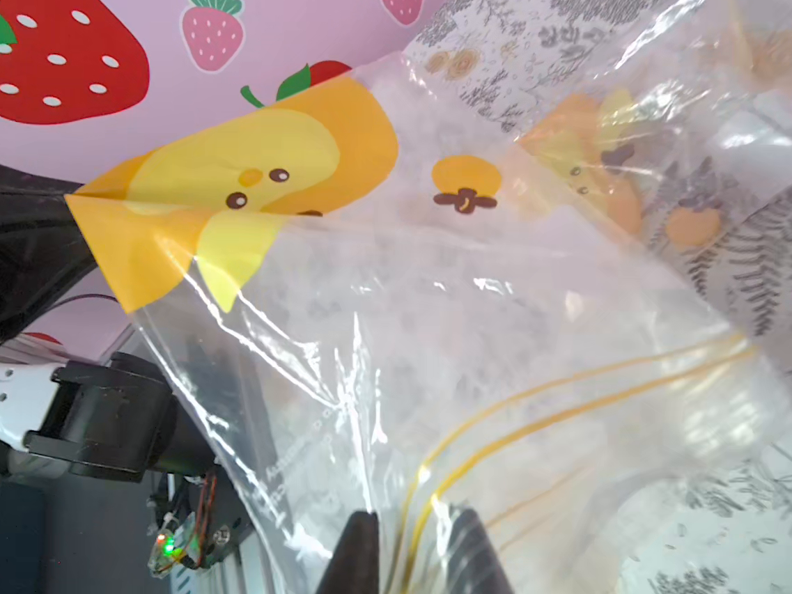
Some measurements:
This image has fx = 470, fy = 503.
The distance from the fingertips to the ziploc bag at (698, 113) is 0.331 meters.
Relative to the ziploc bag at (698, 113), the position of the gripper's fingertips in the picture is lower.
